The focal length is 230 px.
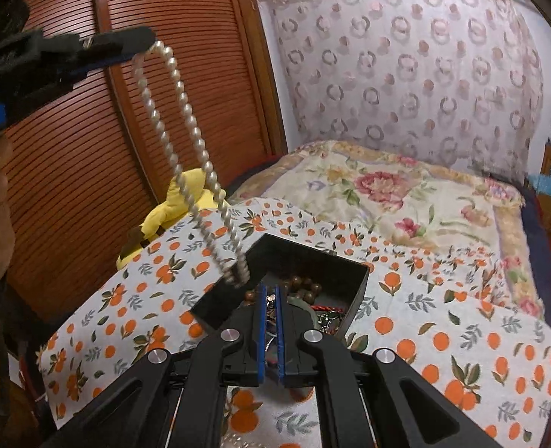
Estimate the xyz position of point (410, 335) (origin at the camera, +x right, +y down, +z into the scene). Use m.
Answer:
(0.141, 0.114, 0.190)

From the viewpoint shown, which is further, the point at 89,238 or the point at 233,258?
the point at 89,238

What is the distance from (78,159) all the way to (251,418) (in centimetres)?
85.1

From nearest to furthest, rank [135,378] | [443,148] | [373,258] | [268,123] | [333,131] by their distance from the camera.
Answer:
1. [135,378]
2. [373,258]
3. [268,123]
4. [443,148]
5. [333,131]

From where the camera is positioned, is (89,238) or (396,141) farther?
(396,141)

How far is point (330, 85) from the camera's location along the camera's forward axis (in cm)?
171.8

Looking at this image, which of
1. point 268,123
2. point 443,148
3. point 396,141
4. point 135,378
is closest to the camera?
point 135,378

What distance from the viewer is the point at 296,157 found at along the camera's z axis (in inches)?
47.61

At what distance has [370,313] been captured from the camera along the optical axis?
224mm

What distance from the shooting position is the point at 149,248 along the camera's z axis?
0.391 meters

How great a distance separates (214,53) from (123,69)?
1.477 ft

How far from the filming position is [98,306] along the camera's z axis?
0.951 ft

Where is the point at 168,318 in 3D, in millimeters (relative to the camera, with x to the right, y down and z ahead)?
(-139, 122, 262)

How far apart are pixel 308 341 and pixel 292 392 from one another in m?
0.150

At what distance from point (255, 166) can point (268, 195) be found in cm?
35.4

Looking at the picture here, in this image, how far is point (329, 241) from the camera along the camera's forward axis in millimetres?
632

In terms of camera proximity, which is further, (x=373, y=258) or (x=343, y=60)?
(x=343, y=60)

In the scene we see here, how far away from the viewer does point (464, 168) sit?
4.620ft

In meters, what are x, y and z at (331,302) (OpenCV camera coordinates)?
(0.063, 0.087, 0.244)

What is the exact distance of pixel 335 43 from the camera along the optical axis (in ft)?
4.735

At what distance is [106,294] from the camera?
30.9 centimetres

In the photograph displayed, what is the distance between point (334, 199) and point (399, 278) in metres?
0.692

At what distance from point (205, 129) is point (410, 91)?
60.90 inches
